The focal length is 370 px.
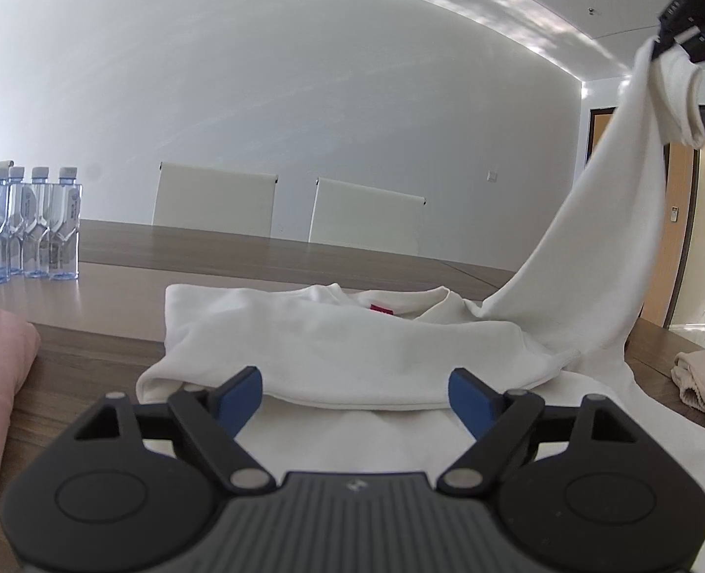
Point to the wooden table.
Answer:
(268, 258)

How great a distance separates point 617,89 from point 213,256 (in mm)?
3532

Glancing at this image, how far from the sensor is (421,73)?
2263 mm

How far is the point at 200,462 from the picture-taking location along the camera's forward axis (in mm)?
69

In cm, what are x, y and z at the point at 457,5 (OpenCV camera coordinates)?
(79.2, -215.5, 211.8)

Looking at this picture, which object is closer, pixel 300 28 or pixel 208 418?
pixel 208 418

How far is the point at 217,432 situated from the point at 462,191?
274.4 centimetres

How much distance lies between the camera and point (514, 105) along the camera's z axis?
2511 mm

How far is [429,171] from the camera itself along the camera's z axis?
2471mm

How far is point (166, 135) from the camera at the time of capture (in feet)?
6.395

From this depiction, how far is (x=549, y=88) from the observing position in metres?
2.552

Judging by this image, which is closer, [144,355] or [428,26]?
[144,355]

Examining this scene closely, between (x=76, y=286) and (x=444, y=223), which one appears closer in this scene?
(x=76, y=286)

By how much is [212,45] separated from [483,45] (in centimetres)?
200.7

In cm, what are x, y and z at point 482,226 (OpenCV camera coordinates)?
(99.9, -46.9, 269.7)

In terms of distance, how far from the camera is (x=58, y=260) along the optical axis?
397mm

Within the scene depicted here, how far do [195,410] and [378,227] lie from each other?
1210 millimetres

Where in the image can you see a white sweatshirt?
(347, 346)

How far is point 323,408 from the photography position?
25.6cm
